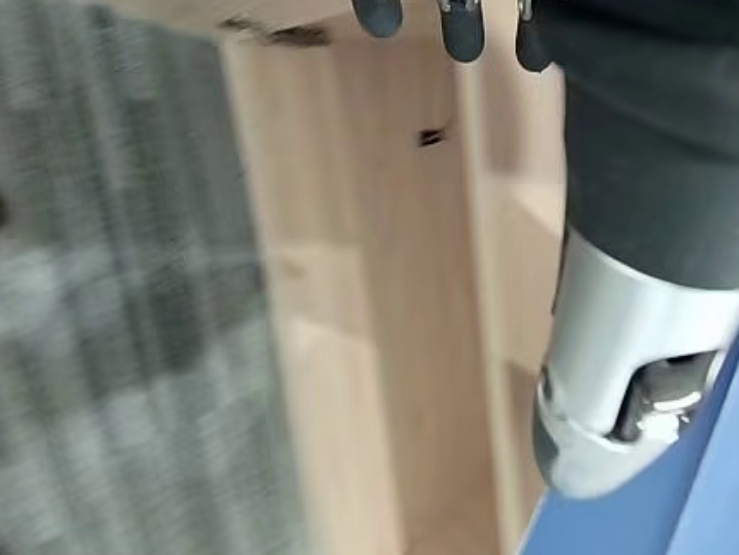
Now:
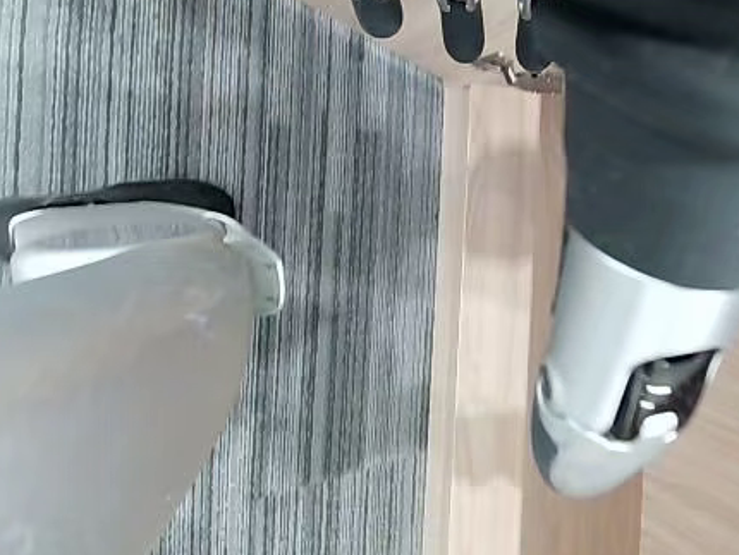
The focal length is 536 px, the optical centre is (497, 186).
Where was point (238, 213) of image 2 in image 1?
[5, 208]
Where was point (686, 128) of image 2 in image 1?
on the gripper
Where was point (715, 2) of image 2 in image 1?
on the gripper
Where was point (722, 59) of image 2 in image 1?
on the gripper
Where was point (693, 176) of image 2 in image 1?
on the gripper
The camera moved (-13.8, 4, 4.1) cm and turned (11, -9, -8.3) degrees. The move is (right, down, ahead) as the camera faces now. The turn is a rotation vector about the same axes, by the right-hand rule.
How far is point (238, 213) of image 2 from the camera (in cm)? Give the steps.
Same point in image 1: (5, 208)
Lens distortion: small
Without the rotation = (5, 208) rotated by (-11, 9, 8.3) degrees = (131, 245)
Disparity in x = 131 - 238 = -107 px
Pixels from centre = 131 - 497 = -366 px
Depth = (focal length × move right - pixels from centre × move ahead) / disparity = (536 × (-13.8) - (-366) × 4.1) / (-107) = (-7396.8 - (-1500.6)) / (-107) = -5896.2 / (-107) = 55.1 cm
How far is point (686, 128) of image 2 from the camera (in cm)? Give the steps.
Same point in image 1: it moves with the camera, so can't triangulate
Estimated depth ≈ 6.1 cm
